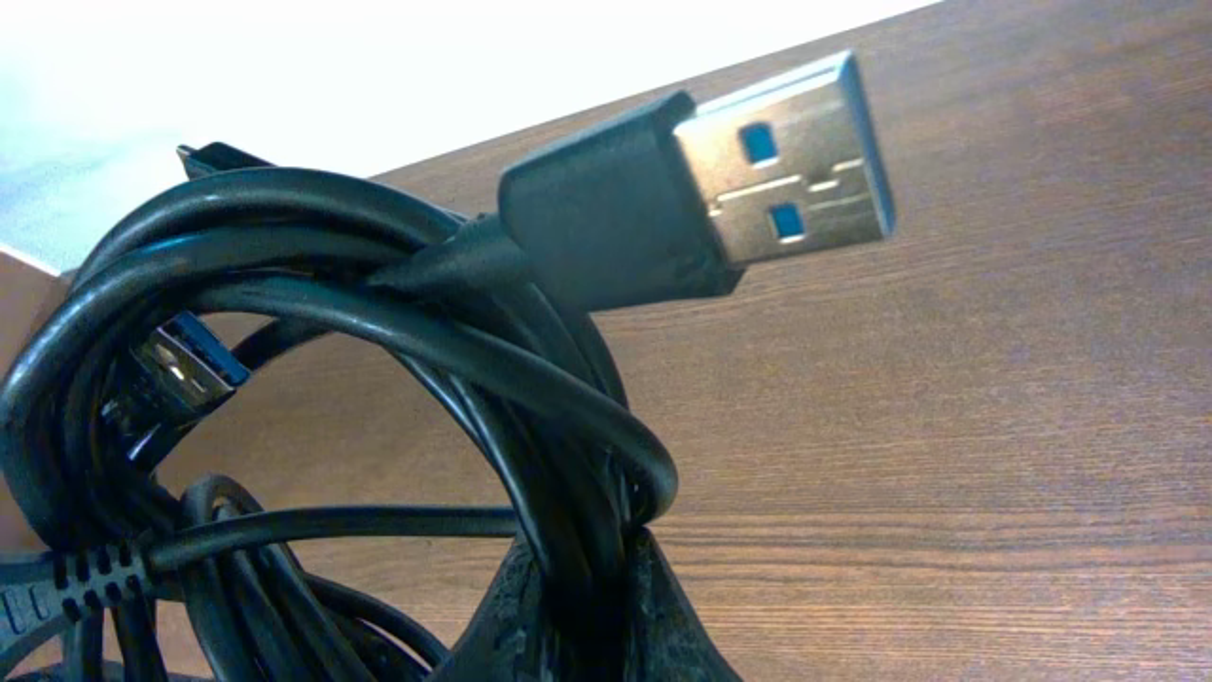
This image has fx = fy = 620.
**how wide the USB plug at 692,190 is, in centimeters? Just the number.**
2.1

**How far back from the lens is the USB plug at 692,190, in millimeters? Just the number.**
62

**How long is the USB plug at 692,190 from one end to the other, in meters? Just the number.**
0.039

